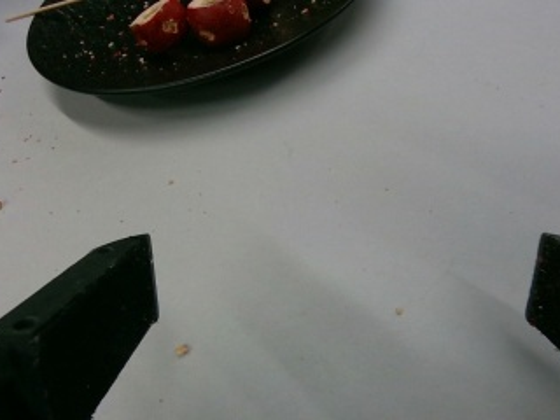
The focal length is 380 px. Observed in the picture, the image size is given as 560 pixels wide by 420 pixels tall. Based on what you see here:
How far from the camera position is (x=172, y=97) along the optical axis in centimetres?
20.2

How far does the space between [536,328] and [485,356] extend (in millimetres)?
15

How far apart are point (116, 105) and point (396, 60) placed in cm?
14.7

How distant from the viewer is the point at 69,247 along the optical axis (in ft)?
0.521

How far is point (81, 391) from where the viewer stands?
0.064m

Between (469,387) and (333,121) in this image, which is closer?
(469,387)

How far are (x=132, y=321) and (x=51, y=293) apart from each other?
0.061 ft

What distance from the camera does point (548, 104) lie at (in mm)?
143

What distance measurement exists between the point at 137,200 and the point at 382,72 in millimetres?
125

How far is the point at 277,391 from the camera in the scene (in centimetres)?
10.9

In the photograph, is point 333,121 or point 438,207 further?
point 333,121

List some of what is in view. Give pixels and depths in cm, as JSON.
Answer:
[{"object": "plate", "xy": [93, 53], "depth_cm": 21.6}]

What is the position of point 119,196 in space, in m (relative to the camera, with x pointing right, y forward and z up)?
(-0.069, 0.169, 0.006)

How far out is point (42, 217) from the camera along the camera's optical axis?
0.172m

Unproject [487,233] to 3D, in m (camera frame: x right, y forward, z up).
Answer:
(0.068, 0.120, -0.008)

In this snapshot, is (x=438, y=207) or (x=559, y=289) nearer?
(x=559, y=289)

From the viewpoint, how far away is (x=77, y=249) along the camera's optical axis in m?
0.157

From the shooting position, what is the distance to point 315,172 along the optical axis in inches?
5.95
